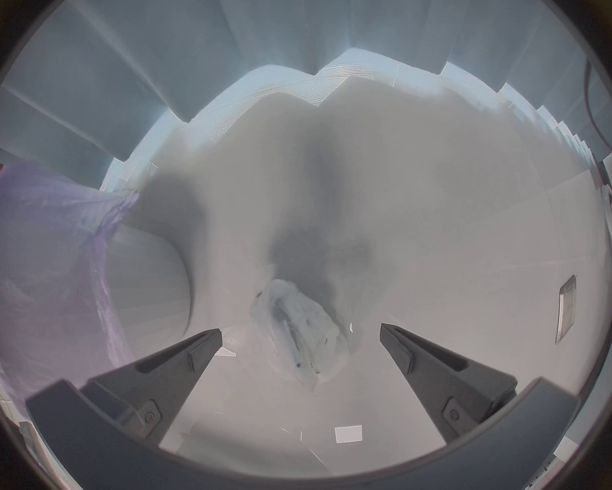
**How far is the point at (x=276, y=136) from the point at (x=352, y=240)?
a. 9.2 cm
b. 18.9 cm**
b. 18.9 cm

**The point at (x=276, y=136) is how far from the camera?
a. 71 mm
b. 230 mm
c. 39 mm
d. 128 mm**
b. 230 mm

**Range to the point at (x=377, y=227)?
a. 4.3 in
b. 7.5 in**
b. 7.5 in

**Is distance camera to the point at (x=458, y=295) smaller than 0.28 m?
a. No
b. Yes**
b. Yes

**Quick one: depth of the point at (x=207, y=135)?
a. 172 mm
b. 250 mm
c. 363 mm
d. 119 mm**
b. 250 mm

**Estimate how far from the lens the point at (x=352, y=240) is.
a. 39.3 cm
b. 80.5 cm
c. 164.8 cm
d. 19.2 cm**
d. 19.2 cm

